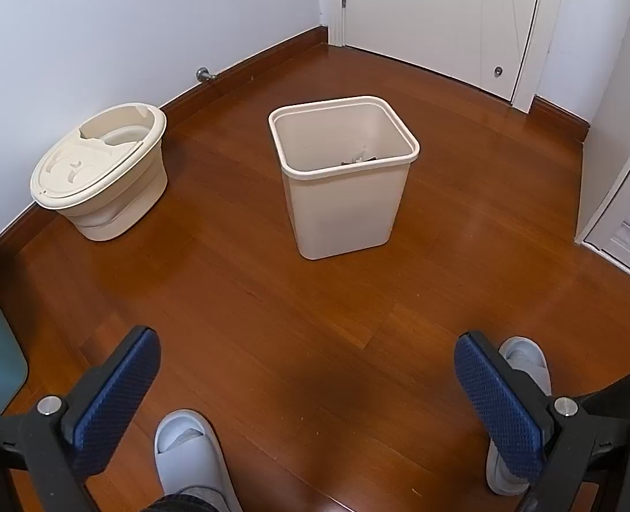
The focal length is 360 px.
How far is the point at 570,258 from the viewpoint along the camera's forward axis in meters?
0.719

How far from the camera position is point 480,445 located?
19.92 inches

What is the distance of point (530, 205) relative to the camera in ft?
2.687

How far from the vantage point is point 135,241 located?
0.772 meters

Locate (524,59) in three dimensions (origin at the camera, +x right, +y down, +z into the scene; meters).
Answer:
(0.756, -0.672, 0.953)

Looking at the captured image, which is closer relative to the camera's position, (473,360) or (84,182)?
(473,360)

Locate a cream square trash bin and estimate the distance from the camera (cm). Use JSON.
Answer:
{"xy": [338, 214], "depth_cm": 62.8}

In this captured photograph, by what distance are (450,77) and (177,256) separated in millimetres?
1203

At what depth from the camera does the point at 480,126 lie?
3.344 feet

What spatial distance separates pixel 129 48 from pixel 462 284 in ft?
3.429

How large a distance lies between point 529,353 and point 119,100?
1184 mm

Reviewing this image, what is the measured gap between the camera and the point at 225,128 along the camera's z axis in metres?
1.019

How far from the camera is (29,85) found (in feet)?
1.900

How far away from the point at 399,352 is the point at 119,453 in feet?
1.792

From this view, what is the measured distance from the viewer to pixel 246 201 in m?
0.838

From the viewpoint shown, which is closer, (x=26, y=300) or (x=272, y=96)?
(x=26, y=300)

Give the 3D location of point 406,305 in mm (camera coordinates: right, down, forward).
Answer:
(179, 98, 674)

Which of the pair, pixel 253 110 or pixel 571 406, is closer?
pixel 571 406

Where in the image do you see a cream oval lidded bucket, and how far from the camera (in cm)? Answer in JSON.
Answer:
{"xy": [102, 179], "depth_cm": 61.8}
